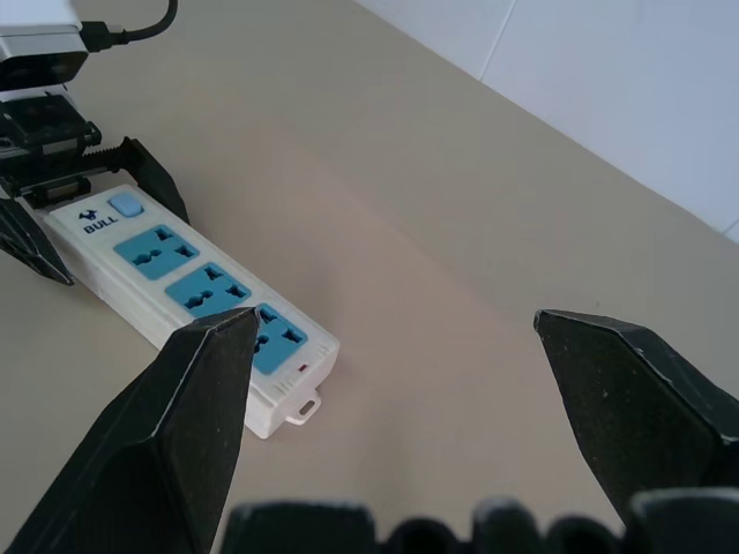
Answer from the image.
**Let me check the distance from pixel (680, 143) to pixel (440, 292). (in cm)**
36.2 cm

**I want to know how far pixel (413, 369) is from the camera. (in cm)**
30.0 cm

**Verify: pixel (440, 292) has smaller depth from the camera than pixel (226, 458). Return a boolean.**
false

